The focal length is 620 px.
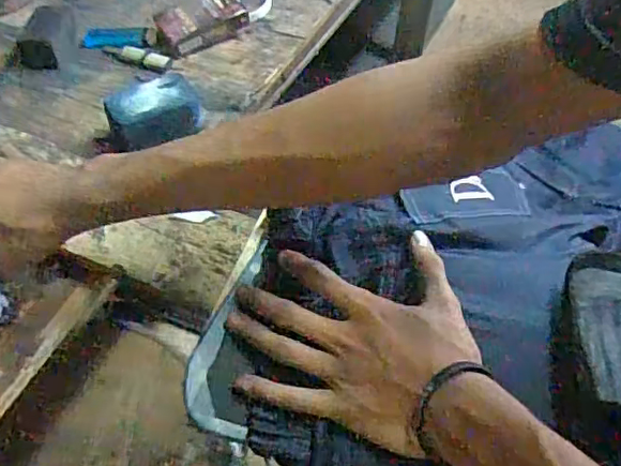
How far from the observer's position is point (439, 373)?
396 millimetres

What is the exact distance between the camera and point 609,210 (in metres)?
0.511

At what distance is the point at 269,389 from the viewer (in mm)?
422

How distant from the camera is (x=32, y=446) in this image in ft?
2.585

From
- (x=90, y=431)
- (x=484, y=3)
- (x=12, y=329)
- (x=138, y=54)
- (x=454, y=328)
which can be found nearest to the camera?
(x=454, y=328)

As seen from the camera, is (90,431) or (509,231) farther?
(90,431)

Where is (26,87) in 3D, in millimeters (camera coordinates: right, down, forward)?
(-305, -157, 655)

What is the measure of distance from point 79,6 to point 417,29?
1.820 m

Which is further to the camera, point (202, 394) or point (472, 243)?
point (472, 243)

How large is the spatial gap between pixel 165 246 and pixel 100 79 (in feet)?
0.874

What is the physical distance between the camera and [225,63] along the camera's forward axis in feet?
2.211

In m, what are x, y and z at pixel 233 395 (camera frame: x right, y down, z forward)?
(-0.052, 0.109, 0.429)

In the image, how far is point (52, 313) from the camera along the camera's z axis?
478mm

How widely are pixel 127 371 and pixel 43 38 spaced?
1.443 ft

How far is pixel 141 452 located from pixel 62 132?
0.441 metres

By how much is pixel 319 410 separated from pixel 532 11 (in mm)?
2215

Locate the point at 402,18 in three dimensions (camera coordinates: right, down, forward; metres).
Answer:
(0.343, -0.805, 2.266)

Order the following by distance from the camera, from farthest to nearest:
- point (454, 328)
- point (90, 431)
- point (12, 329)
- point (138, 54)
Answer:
1. point (90, 431)
2. point (138, 54)
3. point (12, 329)
4. point (454, 328)

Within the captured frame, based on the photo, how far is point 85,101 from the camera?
641 millimetres

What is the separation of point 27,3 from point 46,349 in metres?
0.444

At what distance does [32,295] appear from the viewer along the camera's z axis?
471 millimetres

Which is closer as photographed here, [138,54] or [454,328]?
[454,328]

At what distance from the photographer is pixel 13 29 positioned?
69.1 centimetres
